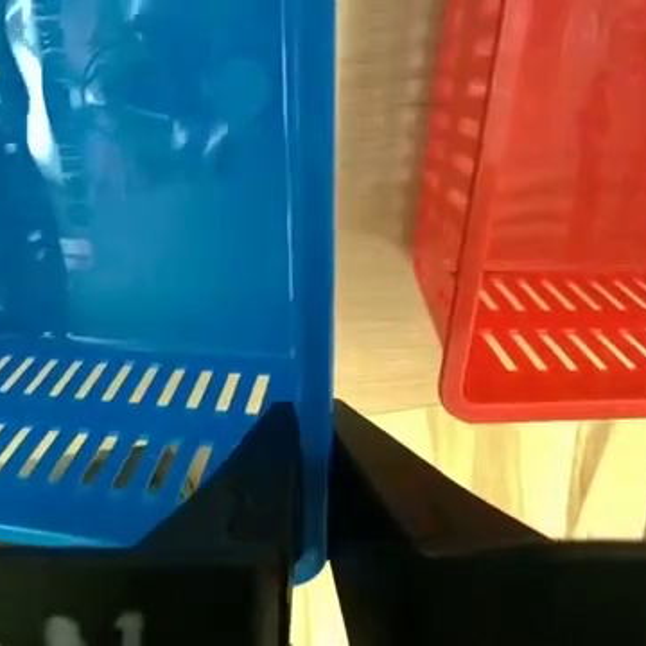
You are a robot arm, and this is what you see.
**Question:** What lateral offset separates the blue basket near (x=0, y=187) from the gripper's fingertips?
**Answer:** 8.4 cm to the left.

**Question:** What translation, sideways and vertical only, points the jaws at the red basket near (x=614, y=259)?
**Answer:** 11.3 cm to the right; 0.8 cm up.

**Question:** Would the gripper still be short of the red basket near (x=614, y=259) after advancing 4 cm in the direction it points? Return a boolean.
**Answer:** True

**Question:** Determine the axial distance between the fingertips and the blue basket near (x=0, y=187).
**Answer:** Around 7.9 cm.

**Question:** What's the vertical misalignment between the gripper heading and the blue basket near (x=0, y=187), seen in the wrist cam?
**Answer:** 3.4 cm up.

